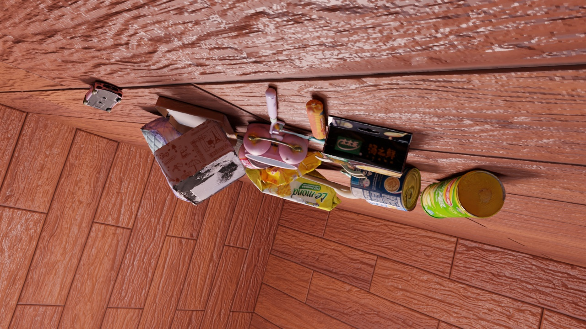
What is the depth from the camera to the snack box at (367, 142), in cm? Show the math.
Edges: (325, 138), (407, 156)
Physical size across the line of sight: about 12.1 cm
Apparent size = sqrt((407 - 325)^2 + (156 - 138)^2) = 84 px
Focal length: about 420 px
Depth = focal length * physical size / apparent size = 420 * 12.1 / 84 = 60.5 cm
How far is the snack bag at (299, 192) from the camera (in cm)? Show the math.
Edges: (247, 175), (340, 201)
Physical size across the line of sight: about 24.5 cm
Apparent size = sqrt((340 - 247)^2 + (201 - 175)^2) = 97 px
Depth = focal length * physical size / apparent size = 420 * 24.5 / 97 = 106.1 cm
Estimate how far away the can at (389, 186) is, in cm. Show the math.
Edges: (350, 188), (420, 188)
Physical size across the line of sight: about 13.0 cm
Apparent size = 420 - 350 = 70 px
Depth = focal length * physical size / apparent size = 420 * 13.0 / 70 = 78.0 cm
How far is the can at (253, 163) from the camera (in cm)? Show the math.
Edges: (241, 145), (268, 167)
Physical size across the line of sight: about 7.6 cm
Apparent size = sqrt((268 - 241)^2 + (167 - 145)^2) = 35 px
Depth = focal length * physical size / apparent size = 420 * 7.6 / 35 = 91.2 cm
